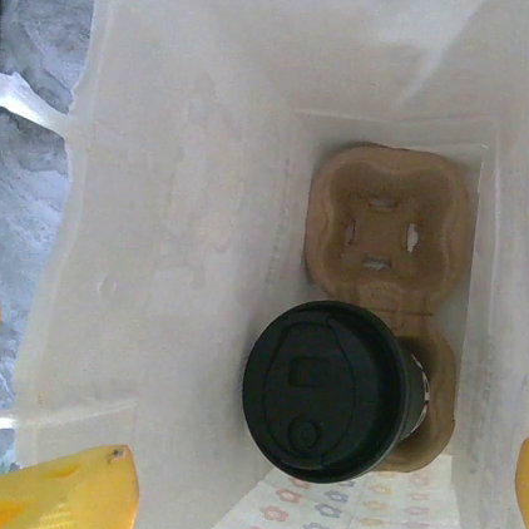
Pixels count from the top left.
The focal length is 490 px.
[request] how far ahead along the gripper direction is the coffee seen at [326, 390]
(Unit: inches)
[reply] 4.5in
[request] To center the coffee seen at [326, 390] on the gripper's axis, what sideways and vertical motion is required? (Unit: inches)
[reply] right 0.1in, then down 2.8in
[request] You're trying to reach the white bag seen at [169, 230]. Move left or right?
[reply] left
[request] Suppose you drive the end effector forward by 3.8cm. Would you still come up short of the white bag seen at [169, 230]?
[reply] yes
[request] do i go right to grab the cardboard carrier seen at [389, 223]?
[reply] yes
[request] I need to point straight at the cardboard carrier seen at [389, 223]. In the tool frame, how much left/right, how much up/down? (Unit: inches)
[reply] right 2.0in, then down 1.7in
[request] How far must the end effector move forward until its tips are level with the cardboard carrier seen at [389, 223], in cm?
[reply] 27.5cm
